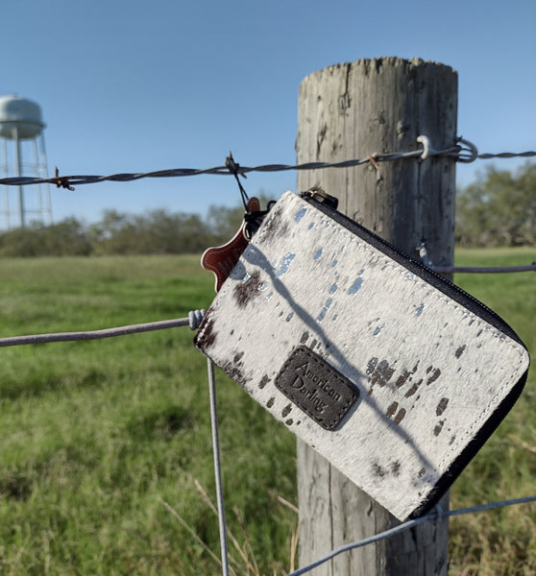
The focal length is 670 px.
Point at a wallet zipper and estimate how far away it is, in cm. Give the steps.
Position in the image: (408, 262)
Edge pixels: (301, 193), (523, 345)
Size in pixels = √((523 - 301)² + (345 - 193)²) = 269 px
Physical size ≈ 17.6 cm
Distance = focal length · physical size / size in pixels = 670 · 17.6 / 269 = 43.8 cm
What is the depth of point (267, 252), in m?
0.458
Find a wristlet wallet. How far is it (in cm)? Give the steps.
Position in the image: (362, 353)
Edge pixels: (241, 255), (480, 445)
Size in pixels = √((480 - 241)² + (445 - 255)²) = 305 px
Physical size ≈ 19.6 cm
Distance = focal length · physical size / size in pixels = 670 · 19.6 / 305 = 43.1 cm
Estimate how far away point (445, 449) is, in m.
0.413
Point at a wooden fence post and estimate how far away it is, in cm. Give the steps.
Position in the image: (400, 219)
Edge pixels: (361, 572), (388, 58)
Size in pixels = √((388 - 361)² + (572 - 58)²) = 515 px
Physical size ≈ 41.4 cm
Distance = focal length · physical size / size in pixels = 670 · 41.4 / 515 = 53.9 cm
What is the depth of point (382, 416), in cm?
42.5
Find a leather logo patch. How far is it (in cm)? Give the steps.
Position in the image: (316, 388)
Edge pixels: (287, 360), (345, 415)
Size in pixels = √((345 - 287)² + (415 - 360)²) = 80 px
Physical size ≈ 5.2 cm
Distance = focal length · physical size / size in pixels = 670 · 5.2 / 80 = 43.5 cm
